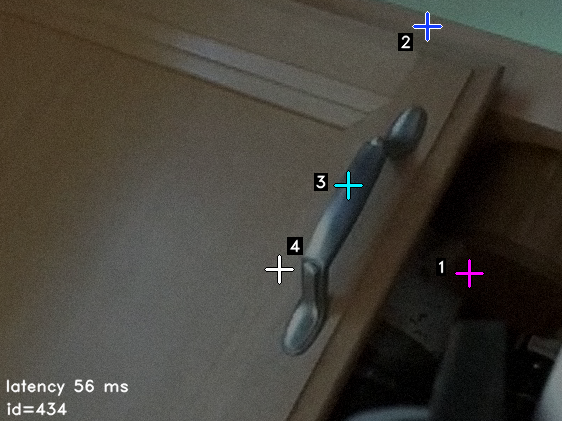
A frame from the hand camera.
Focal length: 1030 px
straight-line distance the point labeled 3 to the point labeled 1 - 11.5 cm
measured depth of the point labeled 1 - 52.1 cm
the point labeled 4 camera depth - 46.6 cm
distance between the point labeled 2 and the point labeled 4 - 14.4 cm
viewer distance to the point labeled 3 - 43.8 cm
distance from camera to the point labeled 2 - 51.0 cm
